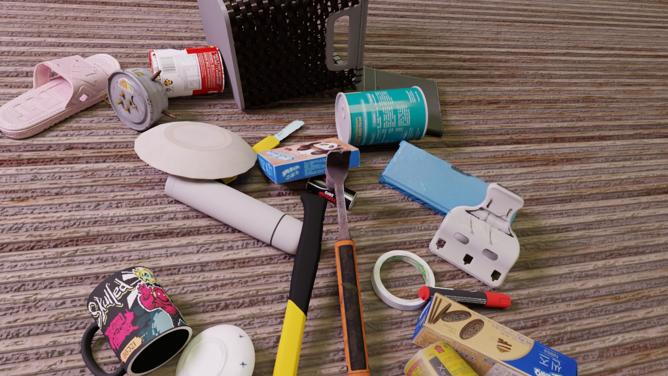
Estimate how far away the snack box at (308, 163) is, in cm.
80.1
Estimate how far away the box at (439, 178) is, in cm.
83.7
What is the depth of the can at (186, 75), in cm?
87.7
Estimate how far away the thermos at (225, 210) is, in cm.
71.8
